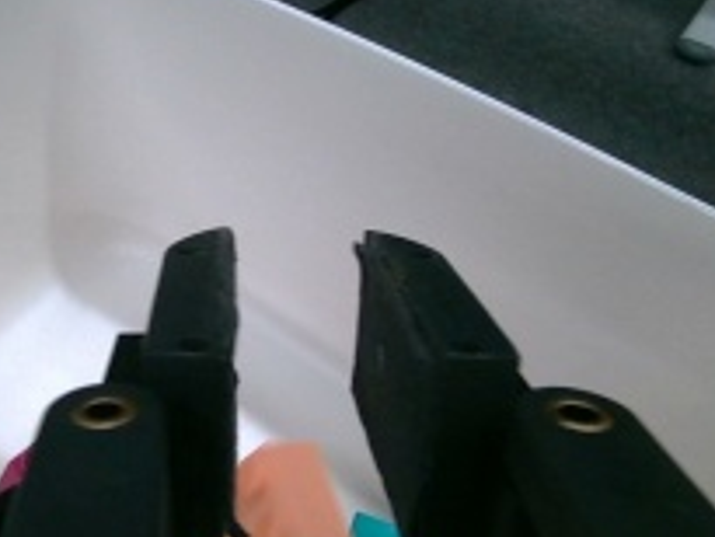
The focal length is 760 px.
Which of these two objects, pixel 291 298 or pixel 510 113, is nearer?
pixel 510 113

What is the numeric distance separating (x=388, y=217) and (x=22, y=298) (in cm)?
16.4

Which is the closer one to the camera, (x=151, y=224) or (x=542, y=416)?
(x=542, y=416)

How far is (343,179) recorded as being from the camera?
0.764 ft

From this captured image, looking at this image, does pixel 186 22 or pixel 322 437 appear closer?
pixel 186 22

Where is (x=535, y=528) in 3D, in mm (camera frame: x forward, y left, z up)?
(71, -15, -23)

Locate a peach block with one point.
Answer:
(280, 500)

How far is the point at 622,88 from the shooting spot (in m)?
1.396

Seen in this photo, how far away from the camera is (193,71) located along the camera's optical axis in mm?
236

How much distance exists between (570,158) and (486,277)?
0.172ft

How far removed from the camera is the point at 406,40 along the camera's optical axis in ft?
4.712

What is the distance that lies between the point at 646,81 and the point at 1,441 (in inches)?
53.35

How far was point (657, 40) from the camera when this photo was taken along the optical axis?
1.470m

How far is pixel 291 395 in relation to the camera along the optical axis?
0.956 ft

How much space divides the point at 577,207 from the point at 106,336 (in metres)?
0.194

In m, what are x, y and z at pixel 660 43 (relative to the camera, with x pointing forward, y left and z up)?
(1.467, -0.537, 0.406)

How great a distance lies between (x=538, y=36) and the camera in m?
1.460

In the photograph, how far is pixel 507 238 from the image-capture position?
209mm
